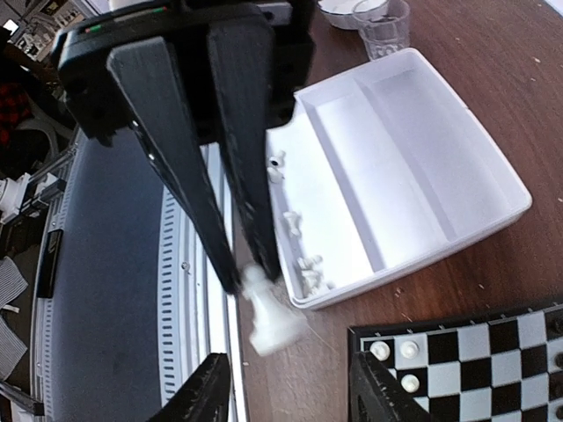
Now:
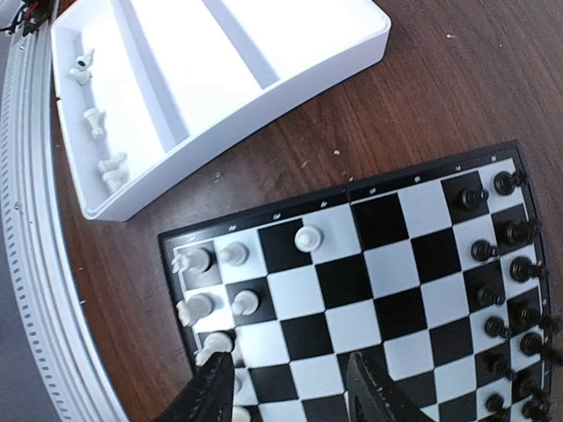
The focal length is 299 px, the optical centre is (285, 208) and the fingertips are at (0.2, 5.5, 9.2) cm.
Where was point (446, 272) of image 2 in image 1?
[538, 372]
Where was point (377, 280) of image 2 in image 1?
[496, 375]
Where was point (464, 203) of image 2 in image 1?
[556, 327]
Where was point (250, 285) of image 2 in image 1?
[414, 371]
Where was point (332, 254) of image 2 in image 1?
[472, 355]
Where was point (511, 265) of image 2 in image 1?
out of view
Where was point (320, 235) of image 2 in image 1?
[466, 342]
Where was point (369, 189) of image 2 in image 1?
[500, 314]
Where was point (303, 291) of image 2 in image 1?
[449, 379]
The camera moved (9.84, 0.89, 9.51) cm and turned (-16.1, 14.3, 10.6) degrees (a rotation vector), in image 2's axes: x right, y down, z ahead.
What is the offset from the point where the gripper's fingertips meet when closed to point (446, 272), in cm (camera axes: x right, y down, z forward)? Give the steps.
Same point in image 1: (538, 372)
Lens distortion: too large to triangulate
Estimated depth ~ 17.4 cm
Right of the camera ~ 10.5 cm
Down from the camera ~ 4.2 cm
Offset = (right, down, depth) - fingertips = (10.5, 4.2, 17.4) - (0.2, 5.5, 9.2) = (10.3, -1.3, 8.2) cm
Between the fingers? no
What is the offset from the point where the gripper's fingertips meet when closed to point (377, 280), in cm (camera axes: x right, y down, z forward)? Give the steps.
Same point in image 1: (496, 375)
Lens distortion: too large to triangulate
Estimated depth ~ 18.2 cm
Right of the camera ~ 5.9 cm
Down from the camera ~ 4.6 cm
Offset = (right, down, depth) - fingertips = (5.9, 4.6, 18.2) - (0.2, 5.5, 9.2) = (5.7, -0.9, 9.0) cm
Between the fingers? no
